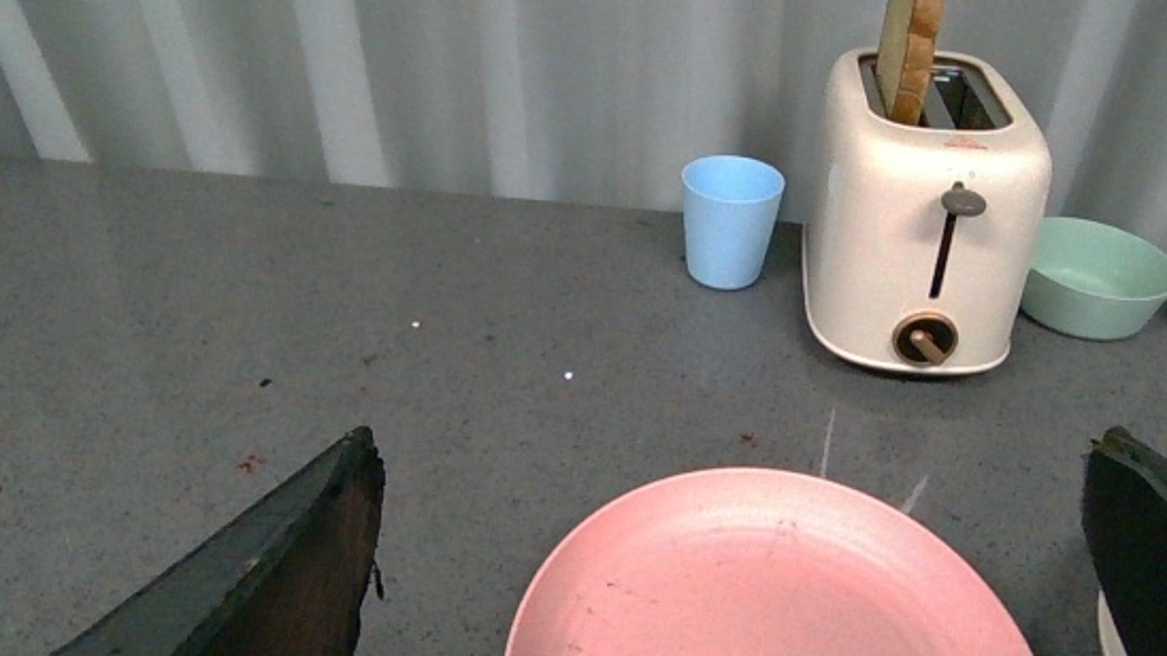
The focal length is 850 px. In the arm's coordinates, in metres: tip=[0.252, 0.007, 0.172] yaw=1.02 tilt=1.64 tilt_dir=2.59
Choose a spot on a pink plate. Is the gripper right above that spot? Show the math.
Pink plate: pixel (782, 644)
Spot straight below the gripper: below the image
Offset right in the image ≈ 0.060 m
Offset up in the image ≈ 0.195 m
Image right, in the arm's axes = (cos(yaw), sin(yaw)) = (cos(1.02), sin(1.02)) = (0.523, 0.852)
Image up, in the arm's axes = (-sin(yaw), cos(yaw)) = (-0.852, 0.523)
Move = offset right × image right + offset up × image up = 0.060 × (0.523, 0.852) + 0.195 × (-0.852, 0.523) = (-0.135, 0.153) m
Goal = tip + move = (0.252, 0.007) + (-0.135, 0.153) = (0.117, 0.160) m
Length of the move = √((-0.135)² + 0.153²) = 0.204 m
Lined up (within 0.02 m)? 0.204 ≥ 0.02, so no
